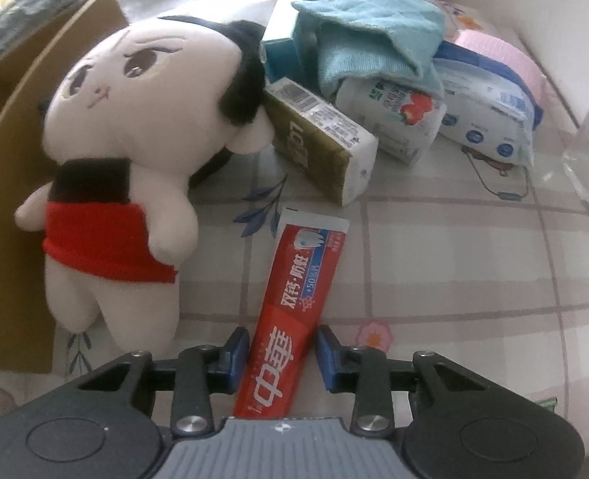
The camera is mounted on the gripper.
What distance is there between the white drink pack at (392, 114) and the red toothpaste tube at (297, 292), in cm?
11.8

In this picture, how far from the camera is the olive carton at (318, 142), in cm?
16.0

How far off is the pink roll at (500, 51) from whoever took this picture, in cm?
21.4

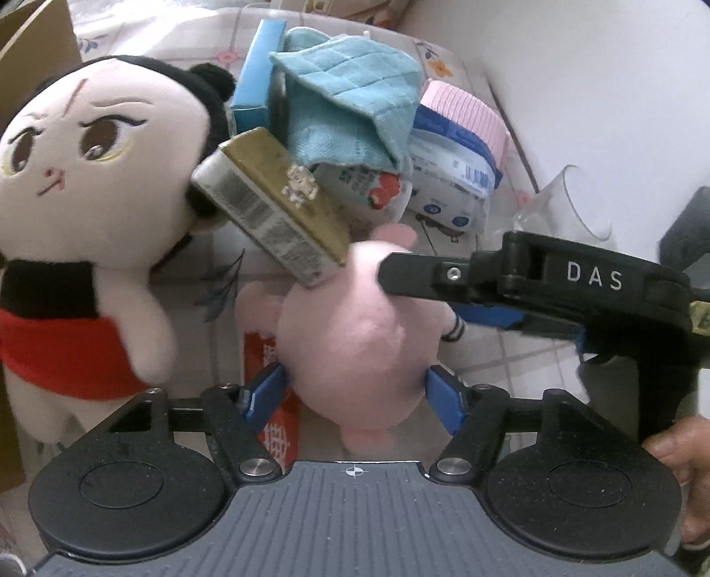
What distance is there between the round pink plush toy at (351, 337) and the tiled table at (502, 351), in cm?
16.2

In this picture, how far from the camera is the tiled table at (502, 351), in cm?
24.6

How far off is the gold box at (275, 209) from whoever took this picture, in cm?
12.4

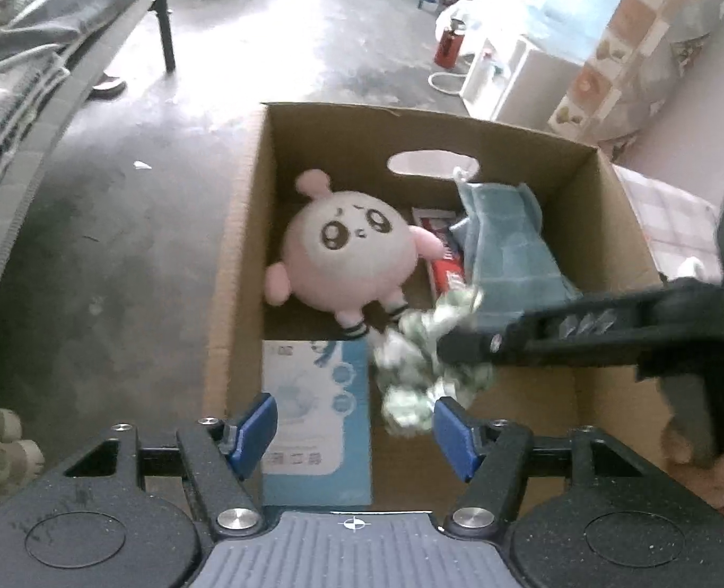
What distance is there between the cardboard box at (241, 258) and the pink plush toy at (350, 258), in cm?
7.8

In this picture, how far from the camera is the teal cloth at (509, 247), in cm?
30.4

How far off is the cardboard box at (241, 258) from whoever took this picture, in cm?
18.9

